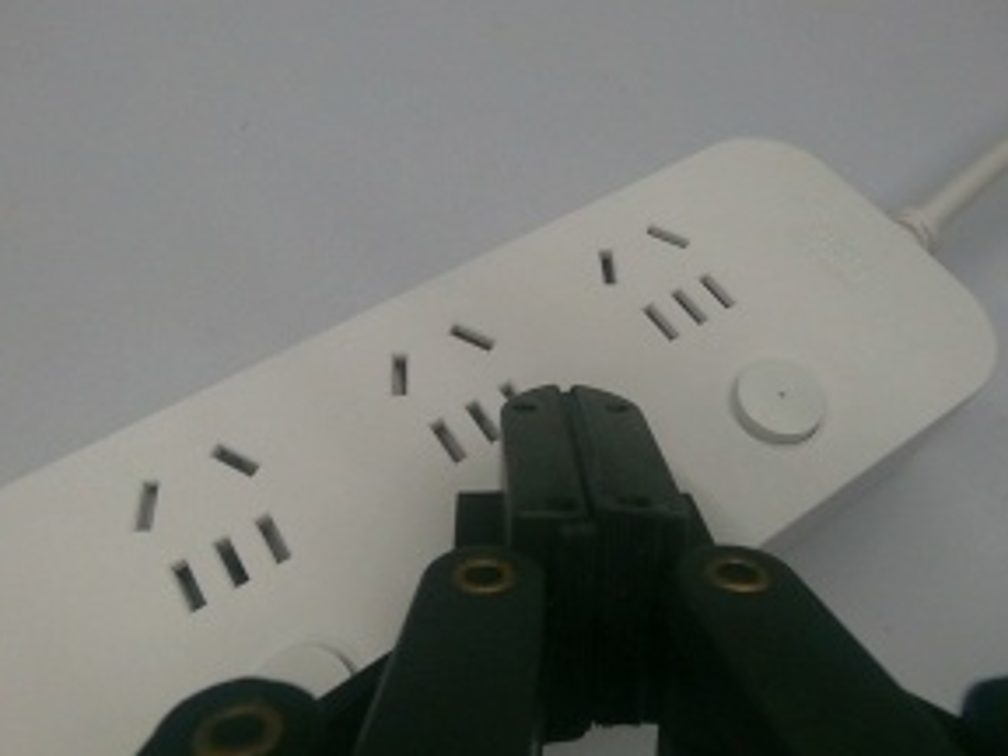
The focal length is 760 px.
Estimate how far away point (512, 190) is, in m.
0.183
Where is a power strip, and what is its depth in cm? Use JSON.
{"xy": [208, 554], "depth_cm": 10.6}
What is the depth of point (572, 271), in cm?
13.1
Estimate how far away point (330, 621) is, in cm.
10.2
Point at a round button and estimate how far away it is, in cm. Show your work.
Location: (778, 400)
Endpoints: (733, 402), (824, 402)
Apparent span = 824 - 733 = 91 px
Actual span ≈ 1.5 cm
Depth = focal length × actual span / apparent span = 760 × 1.5 / 91 = 12.5 cm
